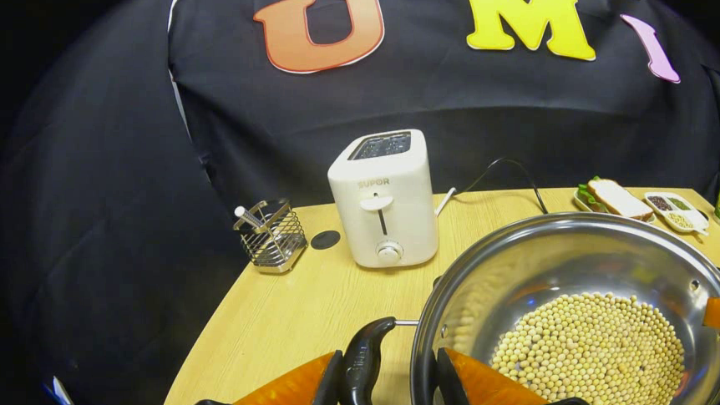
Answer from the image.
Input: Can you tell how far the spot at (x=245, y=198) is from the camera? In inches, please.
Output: 26.4 in
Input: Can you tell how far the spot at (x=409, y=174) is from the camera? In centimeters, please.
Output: 28.1 cm
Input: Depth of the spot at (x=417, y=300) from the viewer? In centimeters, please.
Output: 28.2 cm
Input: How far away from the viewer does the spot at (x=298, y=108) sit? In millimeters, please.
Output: 551 mm
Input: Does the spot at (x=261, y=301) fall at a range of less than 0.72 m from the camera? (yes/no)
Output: Yes
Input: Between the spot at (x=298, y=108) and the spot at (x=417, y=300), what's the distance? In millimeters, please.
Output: 497 mm
